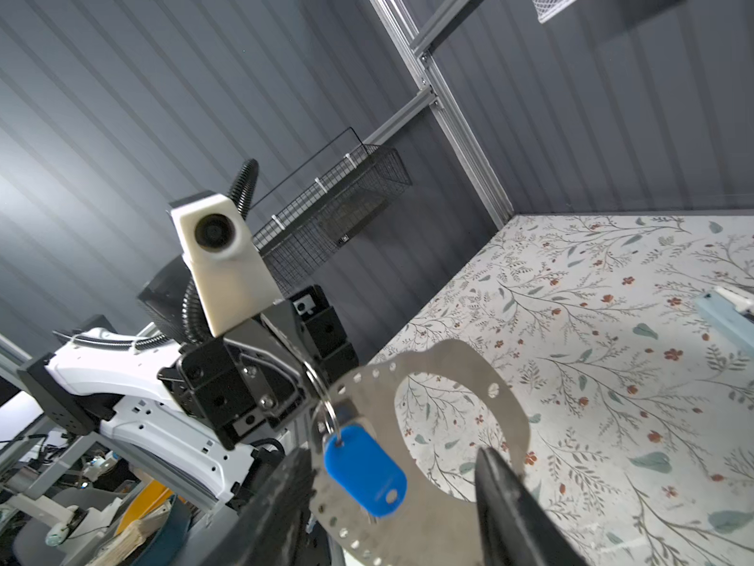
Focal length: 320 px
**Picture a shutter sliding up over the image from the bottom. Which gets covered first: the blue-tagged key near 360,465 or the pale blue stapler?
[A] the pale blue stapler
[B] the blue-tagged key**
[B] the blue-tagged key

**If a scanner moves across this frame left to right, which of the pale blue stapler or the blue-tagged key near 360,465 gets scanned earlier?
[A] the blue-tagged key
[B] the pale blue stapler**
[A] the blue-tagged key

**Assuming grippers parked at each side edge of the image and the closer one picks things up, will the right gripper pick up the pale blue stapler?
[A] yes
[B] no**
[A] yes

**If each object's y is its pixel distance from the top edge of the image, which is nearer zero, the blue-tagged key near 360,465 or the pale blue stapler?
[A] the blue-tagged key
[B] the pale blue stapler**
[B] the pale blue stapler

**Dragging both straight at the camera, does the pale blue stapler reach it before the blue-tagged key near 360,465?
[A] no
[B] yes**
[A] no

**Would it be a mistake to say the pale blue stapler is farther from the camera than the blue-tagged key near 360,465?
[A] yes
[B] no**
[B] no

